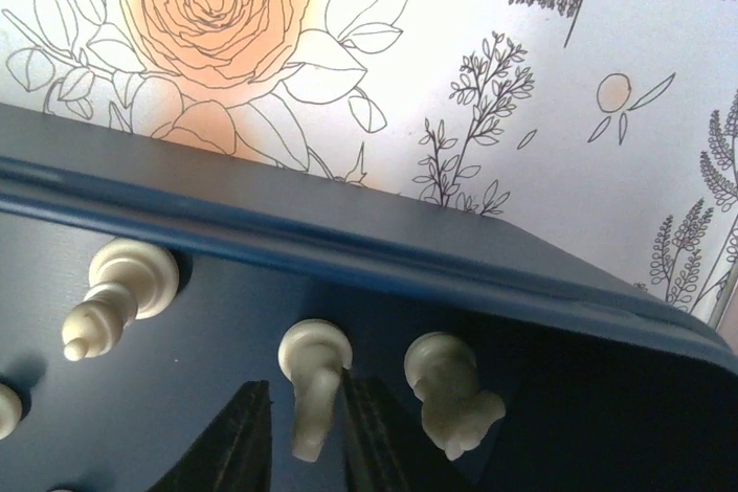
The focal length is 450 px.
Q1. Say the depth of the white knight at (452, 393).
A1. 9.7 cm

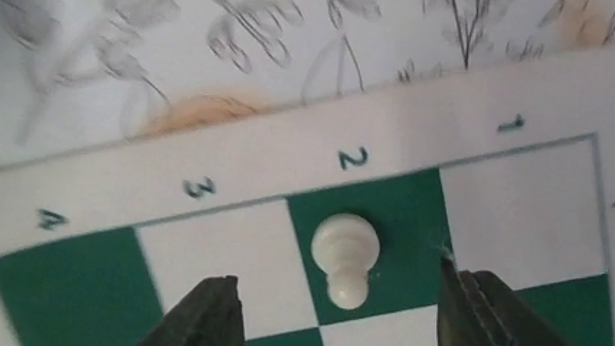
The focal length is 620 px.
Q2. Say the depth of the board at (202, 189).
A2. 14.7 cm

